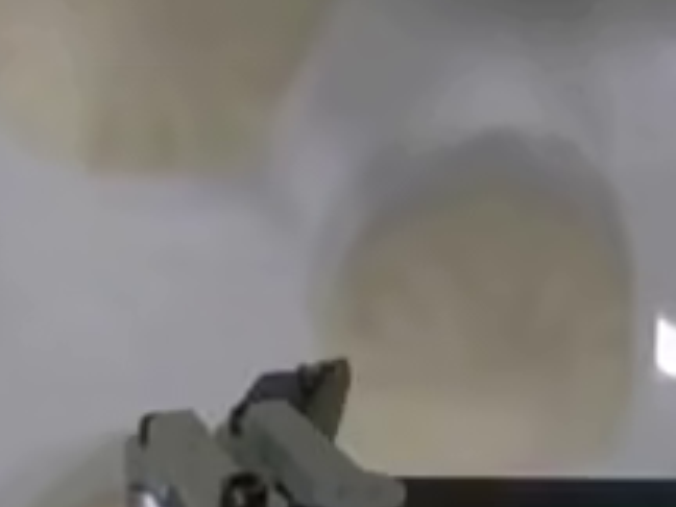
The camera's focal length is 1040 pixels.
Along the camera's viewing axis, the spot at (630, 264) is 11 in out.
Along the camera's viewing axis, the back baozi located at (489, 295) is 11 in out.
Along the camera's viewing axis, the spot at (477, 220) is 11 in out.
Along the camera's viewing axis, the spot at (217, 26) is 10 in out.
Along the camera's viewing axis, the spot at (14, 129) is 10 in out.
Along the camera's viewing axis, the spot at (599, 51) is 11 in out.
